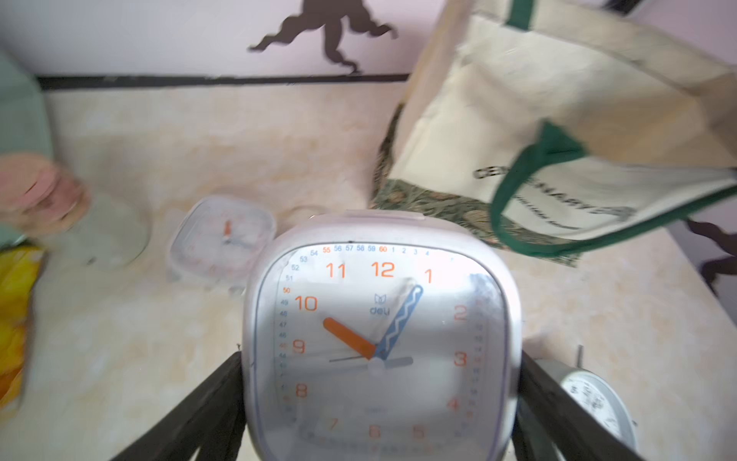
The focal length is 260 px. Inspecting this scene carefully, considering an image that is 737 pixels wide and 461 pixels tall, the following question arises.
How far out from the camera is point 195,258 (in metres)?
0.251

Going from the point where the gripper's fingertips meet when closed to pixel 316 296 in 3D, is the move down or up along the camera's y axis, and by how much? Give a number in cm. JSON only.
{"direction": "up", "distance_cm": 2.8}

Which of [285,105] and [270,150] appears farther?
[285,105]

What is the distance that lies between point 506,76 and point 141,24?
470 millimetres

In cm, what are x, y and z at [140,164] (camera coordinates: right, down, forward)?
(-28.3, -6.4, 31.4)

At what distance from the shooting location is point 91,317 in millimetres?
246

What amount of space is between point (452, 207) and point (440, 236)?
259 millimetres

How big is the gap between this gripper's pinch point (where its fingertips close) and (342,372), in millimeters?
14

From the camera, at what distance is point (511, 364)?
0.080m

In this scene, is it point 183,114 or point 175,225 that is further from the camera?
point 183,114

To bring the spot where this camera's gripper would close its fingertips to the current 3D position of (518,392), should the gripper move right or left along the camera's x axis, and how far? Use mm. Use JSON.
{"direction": "right", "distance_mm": 45}

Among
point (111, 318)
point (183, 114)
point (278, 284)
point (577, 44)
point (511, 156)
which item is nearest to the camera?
point (278, 284)

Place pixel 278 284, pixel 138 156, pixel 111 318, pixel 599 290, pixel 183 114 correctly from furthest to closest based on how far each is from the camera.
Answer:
pixel 599 290
pixel 183 114
pixel 138 156
pixel 111 318
pixel 278 284

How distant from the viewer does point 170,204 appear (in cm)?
30.4

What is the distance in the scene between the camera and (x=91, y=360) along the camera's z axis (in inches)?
9.25

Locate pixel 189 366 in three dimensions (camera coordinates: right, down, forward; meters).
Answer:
(-0.177, 0.133, 0.250)

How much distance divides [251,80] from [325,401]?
0.464 meters

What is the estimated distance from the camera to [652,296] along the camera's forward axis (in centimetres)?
43.0

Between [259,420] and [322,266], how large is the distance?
0.169ft

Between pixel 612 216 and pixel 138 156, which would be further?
pixel 138 156

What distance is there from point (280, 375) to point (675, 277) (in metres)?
0.687

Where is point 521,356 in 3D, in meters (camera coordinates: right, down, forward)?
(0.049, 0.041, 0.083)

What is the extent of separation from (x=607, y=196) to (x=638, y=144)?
227mm

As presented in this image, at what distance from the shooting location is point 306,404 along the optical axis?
0.282 feet

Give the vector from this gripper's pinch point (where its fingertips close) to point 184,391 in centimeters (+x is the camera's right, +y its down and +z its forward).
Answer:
(-17.6, 10.0, 14.7)

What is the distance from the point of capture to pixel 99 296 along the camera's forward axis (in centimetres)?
25.4

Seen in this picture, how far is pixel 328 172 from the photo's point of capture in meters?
0.374
